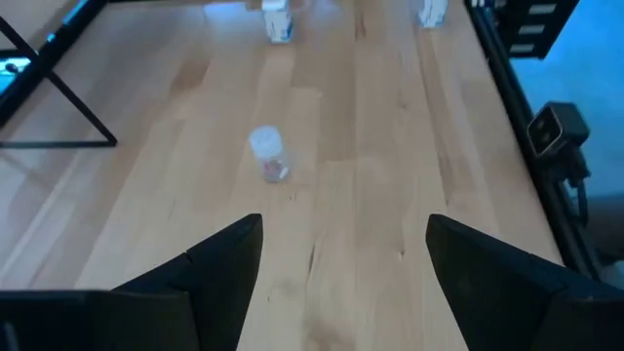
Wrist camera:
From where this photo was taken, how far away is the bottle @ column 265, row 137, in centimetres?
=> 32.6
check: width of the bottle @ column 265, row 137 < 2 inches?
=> yes
